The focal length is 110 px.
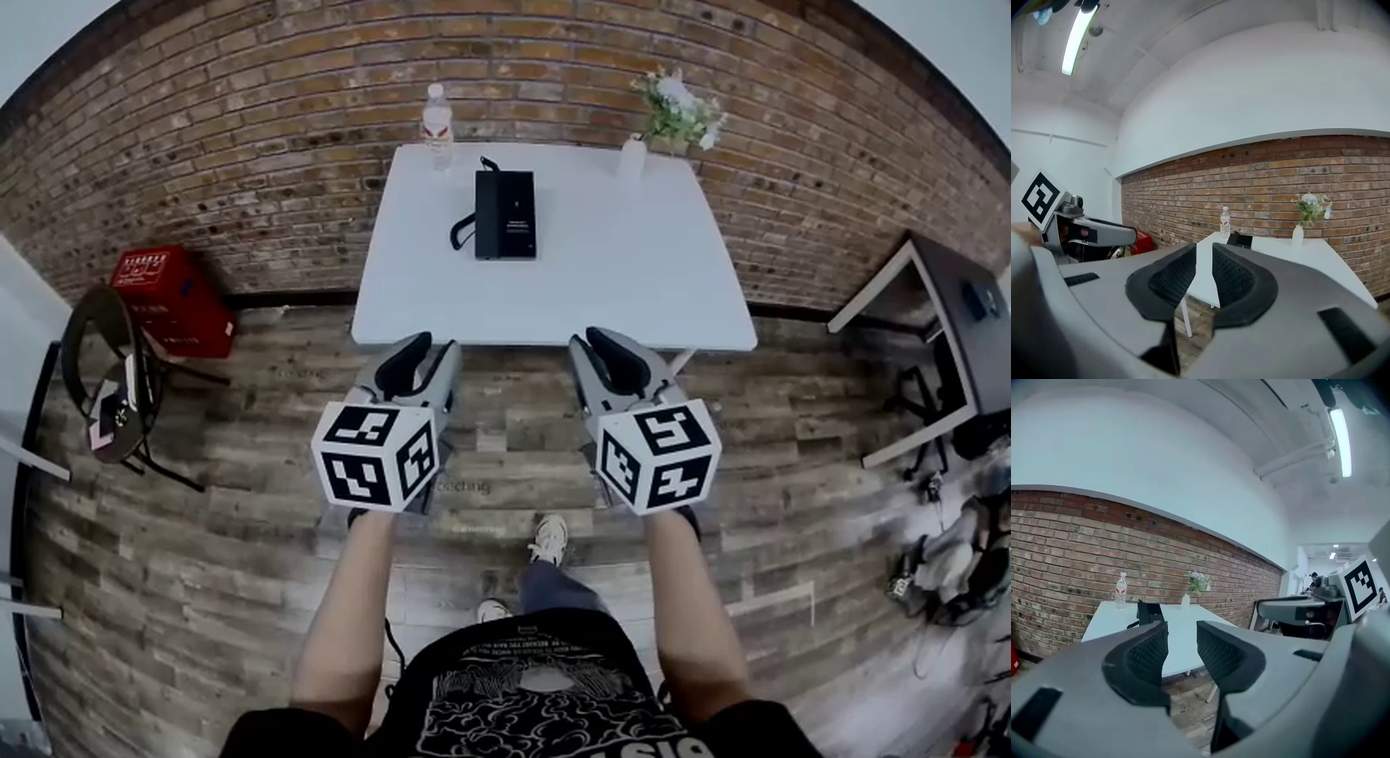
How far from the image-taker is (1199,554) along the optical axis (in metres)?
1.043

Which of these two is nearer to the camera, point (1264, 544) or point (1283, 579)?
point (1264, 544)

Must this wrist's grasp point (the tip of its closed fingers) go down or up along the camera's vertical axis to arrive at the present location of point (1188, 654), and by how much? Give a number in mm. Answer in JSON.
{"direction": "down", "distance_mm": 283}

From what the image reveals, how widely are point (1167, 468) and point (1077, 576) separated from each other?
1020mm

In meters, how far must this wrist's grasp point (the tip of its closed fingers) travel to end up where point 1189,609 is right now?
0.818

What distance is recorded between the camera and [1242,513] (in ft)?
3.980

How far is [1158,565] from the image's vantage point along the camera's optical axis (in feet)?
2.673

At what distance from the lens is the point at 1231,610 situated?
1.400 metres

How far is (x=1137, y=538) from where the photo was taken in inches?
27.95

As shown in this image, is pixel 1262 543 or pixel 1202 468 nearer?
pixel 1202 468

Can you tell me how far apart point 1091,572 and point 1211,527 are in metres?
0.982

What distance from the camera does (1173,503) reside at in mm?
714

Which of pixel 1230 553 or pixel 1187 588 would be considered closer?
pixel 1187 588

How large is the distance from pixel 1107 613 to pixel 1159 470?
101.6cm

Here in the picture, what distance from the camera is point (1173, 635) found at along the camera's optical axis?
0.483 meters

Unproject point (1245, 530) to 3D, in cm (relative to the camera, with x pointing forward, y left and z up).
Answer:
(123.5, -52.0, 43.2)

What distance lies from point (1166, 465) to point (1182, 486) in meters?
0.221

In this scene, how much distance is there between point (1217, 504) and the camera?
0.970 meters

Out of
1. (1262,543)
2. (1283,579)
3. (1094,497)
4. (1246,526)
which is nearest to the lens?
(1094,497)

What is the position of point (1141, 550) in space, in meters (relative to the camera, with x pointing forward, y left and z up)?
(0.735, 0.424, 0.134)

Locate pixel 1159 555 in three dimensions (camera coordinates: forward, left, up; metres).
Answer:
(0.818, 0.314, 0.101)

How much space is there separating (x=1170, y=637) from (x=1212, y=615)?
17.57 inches

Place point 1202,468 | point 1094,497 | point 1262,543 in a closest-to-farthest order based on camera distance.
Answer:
point 1094,497 < point 1202,468 < point 1262,543

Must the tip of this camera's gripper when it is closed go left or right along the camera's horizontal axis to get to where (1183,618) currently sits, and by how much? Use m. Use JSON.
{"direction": "left", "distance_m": 0.094}

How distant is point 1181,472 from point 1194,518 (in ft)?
1.351

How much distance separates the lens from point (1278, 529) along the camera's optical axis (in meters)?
1.981

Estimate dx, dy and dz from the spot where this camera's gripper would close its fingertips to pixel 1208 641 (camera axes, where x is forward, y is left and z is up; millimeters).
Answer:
(-20, -18, -13)
